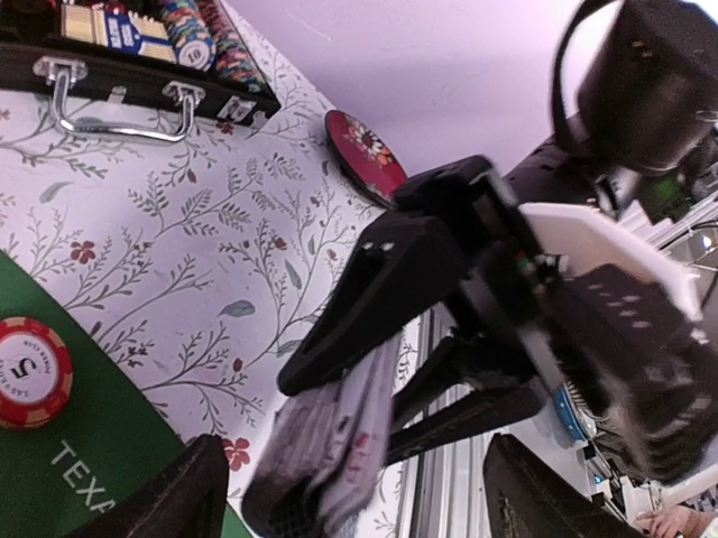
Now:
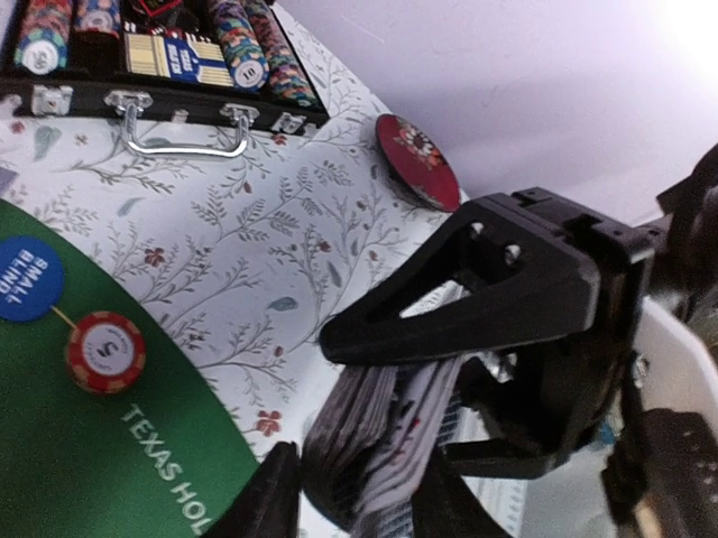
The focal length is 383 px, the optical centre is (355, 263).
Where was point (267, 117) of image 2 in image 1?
[213, 101]
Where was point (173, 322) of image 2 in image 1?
[106, 332]
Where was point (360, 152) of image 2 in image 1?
[310, 147]
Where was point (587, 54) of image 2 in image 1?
[538, 51]
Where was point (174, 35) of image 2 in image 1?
[115, 11]
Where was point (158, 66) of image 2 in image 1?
[96, 39]
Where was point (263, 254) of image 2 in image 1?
[211, 251]
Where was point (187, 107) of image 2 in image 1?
[126, 83]
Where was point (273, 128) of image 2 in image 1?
[219, 114]
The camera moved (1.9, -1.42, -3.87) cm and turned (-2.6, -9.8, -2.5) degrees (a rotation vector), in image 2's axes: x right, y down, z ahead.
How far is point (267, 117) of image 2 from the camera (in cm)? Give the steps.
Match in image 1: (213, 101)
Lens distortion: too large to triangulate
Depth ≈ 31.4 cm
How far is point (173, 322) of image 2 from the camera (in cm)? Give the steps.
Match in image 1: (106, 332)
Lens distortion: too large to triangulate
Depth ≈ 20.2 cm
